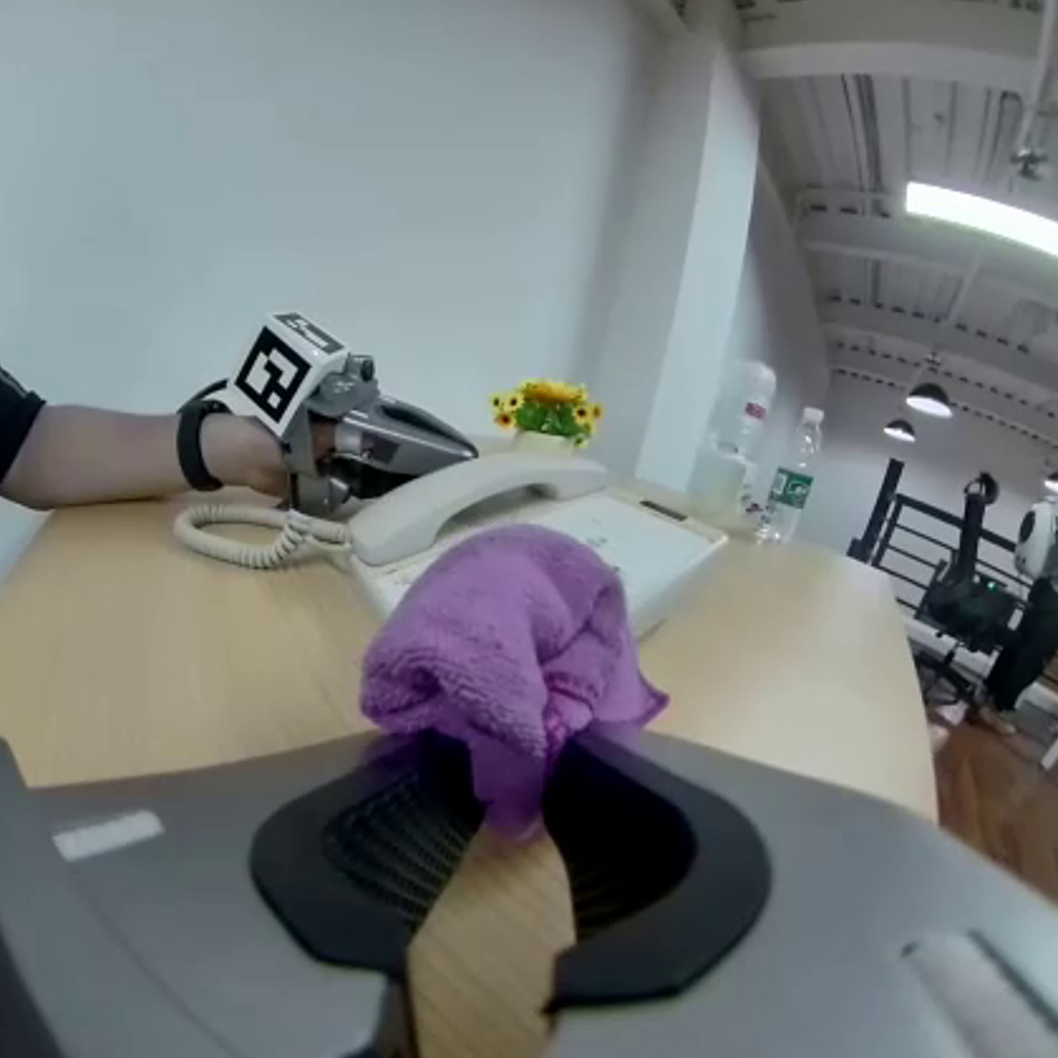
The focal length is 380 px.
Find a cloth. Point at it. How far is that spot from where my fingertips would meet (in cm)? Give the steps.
Where the fingertips would meet: at (499, 713), depth: about 10.7 cm
Cloth: at (510, 646), depth: about 8.3 cm
Forward = object depth - fingertip depth = 8.3 - 10.7 = -2.4 cm
Right of the fingertips: about 0.4 cm
Down from the fingertips: about -2.8 cm
Straight-line distance = sqrt(forward^2 + right^2 + down^2) = sqrt((-2.4)^2 + 0.4^2 + (-2.8)^2) = 3.7 cm
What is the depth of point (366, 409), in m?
0.28
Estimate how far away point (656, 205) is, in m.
1.07
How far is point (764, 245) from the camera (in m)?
2.03
